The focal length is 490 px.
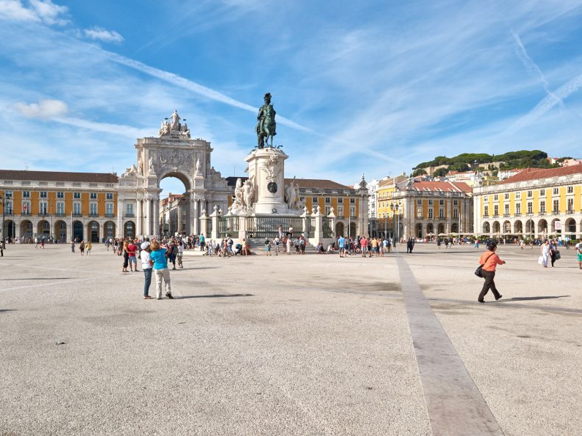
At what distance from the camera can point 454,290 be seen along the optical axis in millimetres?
11959

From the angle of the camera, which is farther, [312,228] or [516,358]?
[312,228]

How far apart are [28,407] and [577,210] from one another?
259 ft

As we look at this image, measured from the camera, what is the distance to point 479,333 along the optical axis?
6993 millimetres

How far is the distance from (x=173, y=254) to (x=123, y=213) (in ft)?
212

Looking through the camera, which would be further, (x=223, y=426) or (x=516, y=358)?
(x=516, y=358)

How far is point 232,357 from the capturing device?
5.61 m

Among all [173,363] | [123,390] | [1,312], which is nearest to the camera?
[123,390]

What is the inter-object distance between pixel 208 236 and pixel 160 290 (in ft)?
109

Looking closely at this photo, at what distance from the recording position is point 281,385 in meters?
4.67

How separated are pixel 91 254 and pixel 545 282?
2915 centimetres

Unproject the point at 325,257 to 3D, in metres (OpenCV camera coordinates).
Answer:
(1.84, 2.15, 26.32)

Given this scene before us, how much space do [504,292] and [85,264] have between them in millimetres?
18037

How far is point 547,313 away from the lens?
860 centimetres

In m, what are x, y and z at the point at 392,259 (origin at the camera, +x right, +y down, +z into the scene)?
(5.56, 2.27, 26.90)

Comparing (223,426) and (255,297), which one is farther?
(255,297)

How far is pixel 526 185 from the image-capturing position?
7813cm

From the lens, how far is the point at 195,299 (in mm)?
10274

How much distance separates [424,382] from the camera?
4753 mm

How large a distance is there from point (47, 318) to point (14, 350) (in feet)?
7.03

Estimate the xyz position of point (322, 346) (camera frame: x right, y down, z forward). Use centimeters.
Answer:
(39, 162, 616)

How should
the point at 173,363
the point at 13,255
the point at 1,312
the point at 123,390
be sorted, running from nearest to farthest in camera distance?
the point at 123,390
the point at 173,363
the point at 1,312
the point at 13,255

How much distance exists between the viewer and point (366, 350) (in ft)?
19.7
